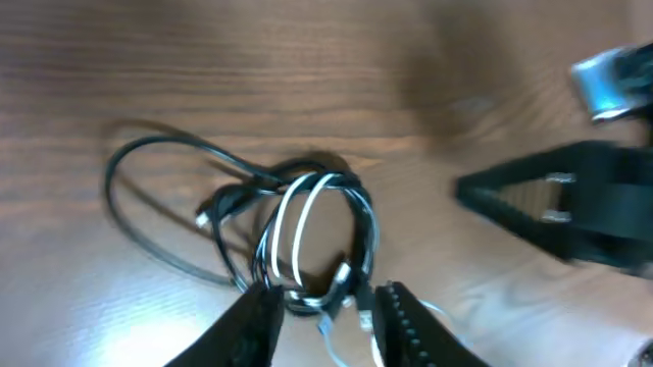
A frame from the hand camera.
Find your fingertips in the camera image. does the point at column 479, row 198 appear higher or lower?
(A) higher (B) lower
A
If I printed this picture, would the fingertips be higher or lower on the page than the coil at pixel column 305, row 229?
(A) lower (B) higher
A
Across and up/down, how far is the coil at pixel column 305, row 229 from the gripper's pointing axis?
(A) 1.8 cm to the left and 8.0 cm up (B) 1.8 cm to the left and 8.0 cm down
B
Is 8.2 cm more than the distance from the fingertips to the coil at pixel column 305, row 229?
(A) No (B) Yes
A
